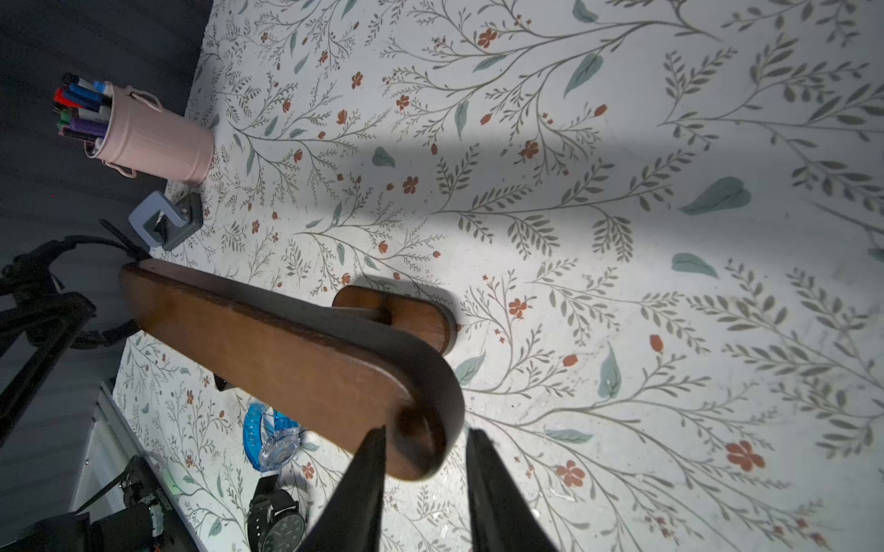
If the robot picked up the black watch and carried it to the grey hole punch, would that object end up farther from the camera or closer to it than where it started?
Farther.

With respect to the picture, does the black watch head down or up to reach the pink cup?
Up.

The grey hole punch is the goal: which vertical direction on screen gets the black watch there?
Up.

State which way the pink cup must move sideways for it to be horizontally centred in the photo.
Right.

